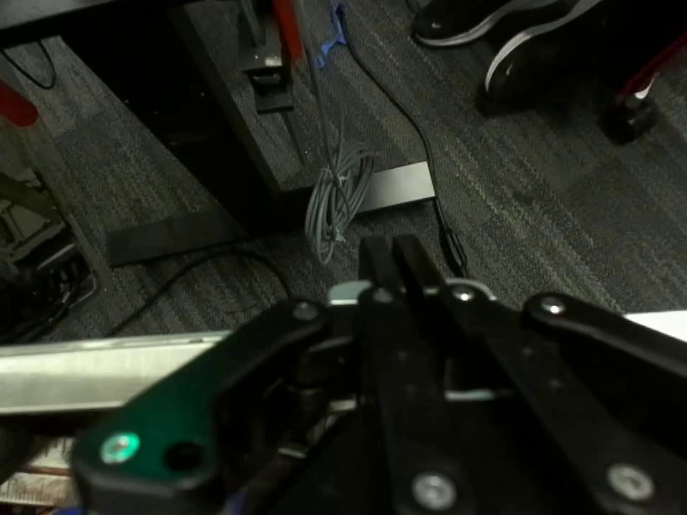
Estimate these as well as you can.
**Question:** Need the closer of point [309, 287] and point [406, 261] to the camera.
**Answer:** point [406, 261]

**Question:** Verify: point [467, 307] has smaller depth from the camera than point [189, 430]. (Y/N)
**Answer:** N

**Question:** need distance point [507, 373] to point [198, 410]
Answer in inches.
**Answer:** 2.0 inches

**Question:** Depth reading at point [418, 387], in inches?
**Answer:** 3.3 inches

